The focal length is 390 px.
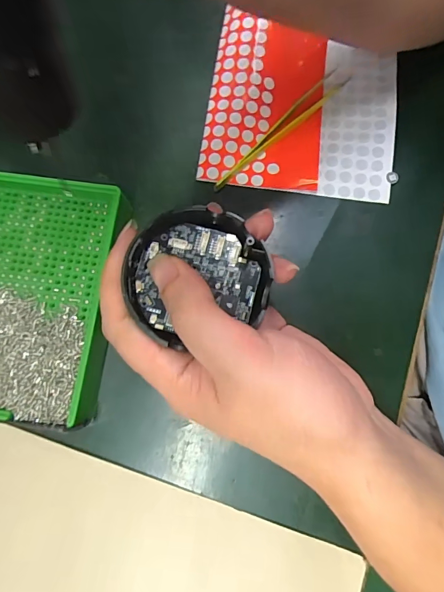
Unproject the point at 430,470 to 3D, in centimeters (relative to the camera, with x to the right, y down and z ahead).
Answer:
(10.0, 8.4, 18.5)

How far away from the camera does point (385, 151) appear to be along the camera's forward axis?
0.260 m

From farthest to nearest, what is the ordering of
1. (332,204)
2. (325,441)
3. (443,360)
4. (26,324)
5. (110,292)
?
(443,360)
(332,204)
(26,324)
(110,292)
(325,441)

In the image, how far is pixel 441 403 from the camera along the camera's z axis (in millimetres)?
318

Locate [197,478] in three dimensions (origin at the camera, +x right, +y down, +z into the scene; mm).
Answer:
(-14, 105, 222)

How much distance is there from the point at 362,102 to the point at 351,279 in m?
0.128

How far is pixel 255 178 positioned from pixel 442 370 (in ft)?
0.733

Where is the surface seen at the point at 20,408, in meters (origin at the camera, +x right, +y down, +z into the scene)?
(-0.106, 0.059, 0.202)

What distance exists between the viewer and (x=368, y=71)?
10.75 inches

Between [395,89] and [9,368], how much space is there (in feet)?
0.988

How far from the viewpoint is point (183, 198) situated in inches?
10.19

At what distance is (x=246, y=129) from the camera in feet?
0.858

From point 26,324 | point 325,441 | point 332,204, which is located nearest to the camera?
point 325,441

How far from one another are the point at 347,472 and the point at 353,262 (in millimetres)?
131

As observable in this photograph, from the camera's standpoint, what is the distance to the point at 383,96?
268 millimetres

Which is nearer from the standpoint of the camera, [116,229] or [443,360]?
[116,229]

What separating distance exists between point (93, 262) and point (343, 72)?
0.712ft

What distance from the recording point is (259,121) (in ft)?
0.865

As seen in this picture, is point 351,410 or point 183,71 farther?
point 183,71

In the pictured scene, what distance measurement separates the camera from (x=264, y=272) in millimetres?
197

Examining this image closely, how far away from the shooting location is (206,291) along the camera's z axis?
0.176m

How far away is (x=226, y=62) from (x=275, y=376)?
22.3 cm

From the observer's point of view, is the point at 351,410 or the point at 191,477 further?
the point at 191,477
